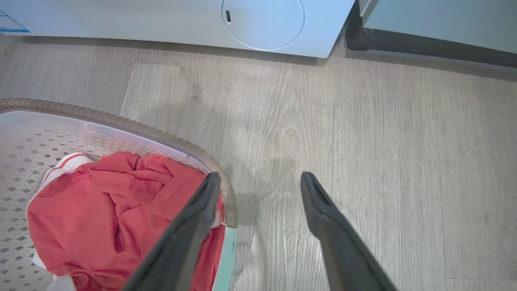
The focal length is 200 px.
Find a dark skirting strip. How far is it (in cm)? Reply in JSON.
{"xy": [436, 48], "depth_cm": 30.0}
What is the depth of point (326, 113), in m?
0.335
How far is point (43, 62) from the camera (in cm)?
36.2
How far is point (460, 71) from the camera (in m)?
0.359
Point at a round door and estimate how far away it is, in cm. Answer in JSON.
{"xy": [262, 18], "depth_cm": 26.0}
